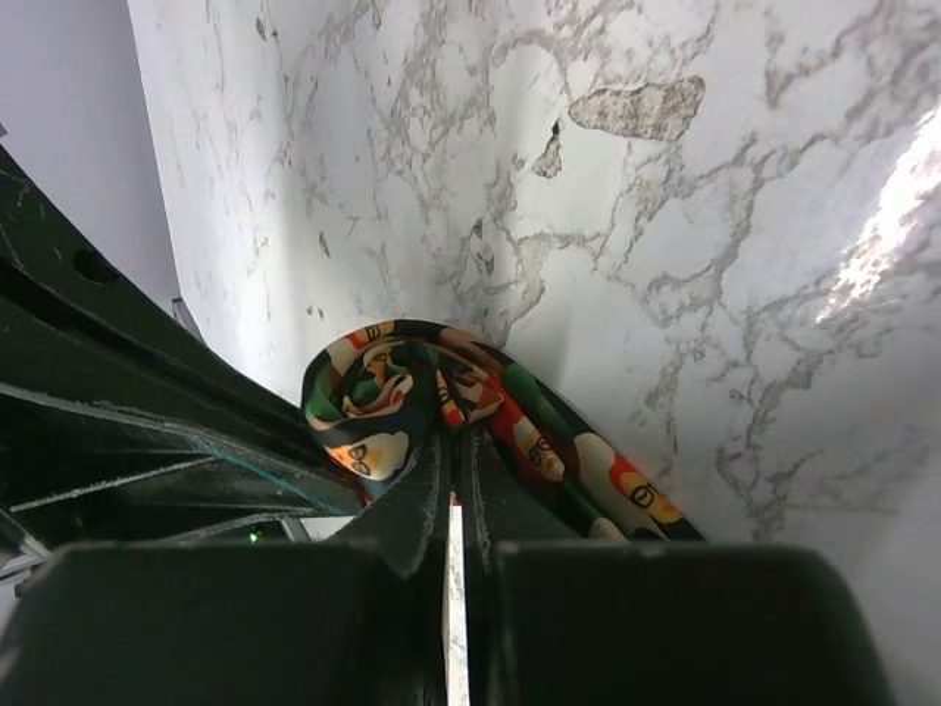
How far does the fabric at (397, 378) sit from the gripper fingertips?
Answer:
1.1 inches
